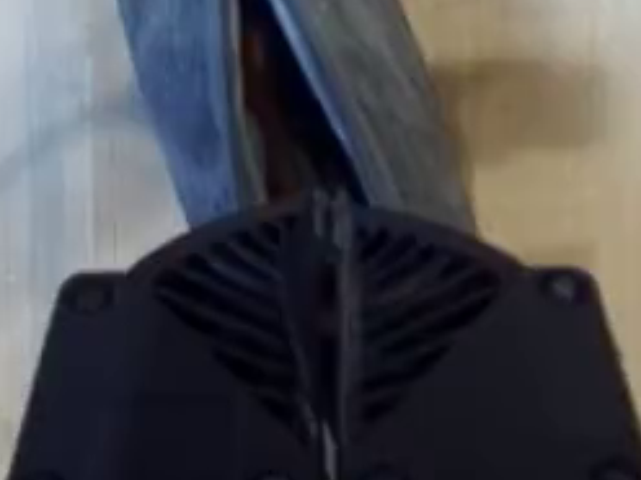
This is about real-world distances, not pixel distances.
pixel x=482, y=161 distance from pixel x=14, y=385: 0.191 m
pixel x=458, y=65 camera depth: 0.338 m
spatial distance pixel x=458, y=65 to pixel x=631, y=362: 0.130 m
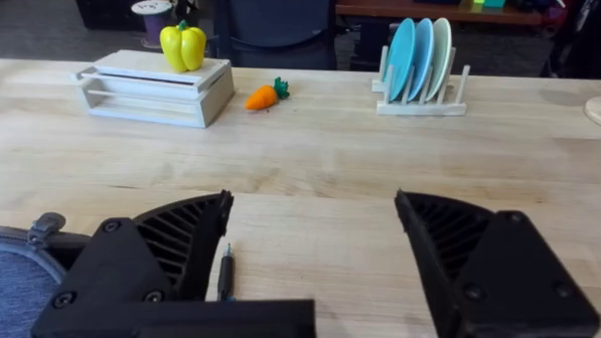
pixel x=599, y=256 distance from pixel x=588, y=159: 0.167 m
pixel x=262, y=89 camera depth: 0.560 m
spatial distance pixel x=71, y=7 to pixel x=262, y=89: 4.636 m
